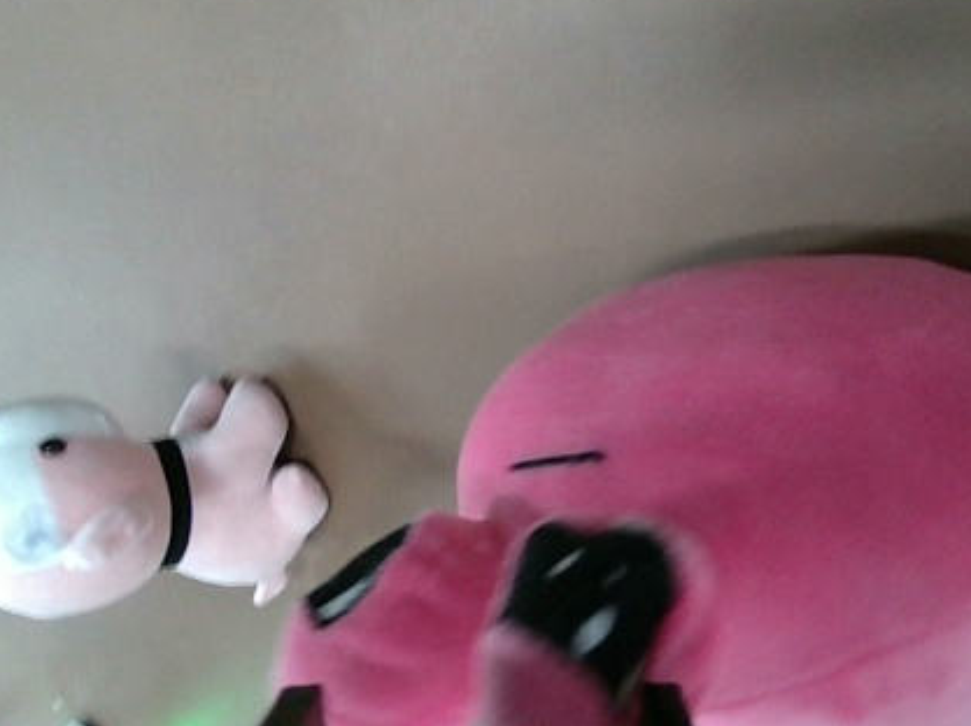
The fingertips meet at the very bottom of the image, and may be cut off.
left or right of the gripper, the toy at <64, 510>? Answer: left
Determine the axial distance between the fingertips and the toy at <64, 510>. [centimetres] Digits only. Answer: 26.3
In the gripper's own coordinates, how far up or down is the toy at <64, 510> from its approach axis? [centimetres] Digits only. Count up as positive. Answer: -2.5
